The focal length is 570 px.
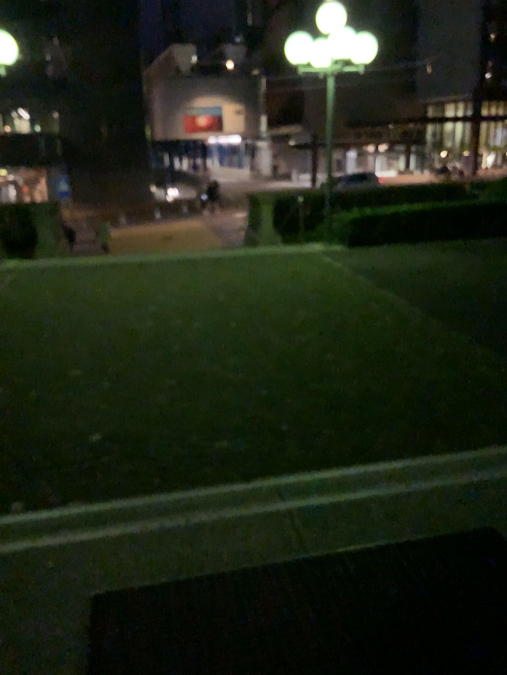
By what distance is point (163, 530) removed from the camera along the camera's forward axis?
2334mm

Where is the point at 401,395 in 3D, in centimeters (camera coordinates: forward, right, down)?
(447, 116, 51)

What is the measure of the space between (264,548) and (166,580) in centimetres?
39

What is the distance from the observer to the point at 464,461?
9.22 ft

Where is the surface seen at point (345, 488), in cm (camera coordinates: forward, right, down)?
(264, 43, 73)

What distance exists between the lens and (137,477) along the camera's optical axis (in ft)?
11.4

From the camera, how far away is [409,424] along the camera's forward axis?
4.01 m

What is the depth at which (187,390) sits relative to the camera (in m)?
4.73

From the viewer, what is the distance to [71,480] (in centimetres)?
344

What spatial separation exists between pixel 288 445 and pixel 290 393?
2.86ft

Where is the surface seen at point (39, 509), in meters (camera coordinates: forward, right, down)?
(3.11, -1.15, 0.97)

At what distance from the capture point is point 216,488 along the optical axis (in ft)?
9.23

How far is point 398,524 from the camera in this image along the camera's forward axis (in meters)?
2.31

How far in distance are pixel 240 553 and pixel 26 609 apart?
762 millimetres

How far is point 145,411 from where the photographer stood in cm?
436
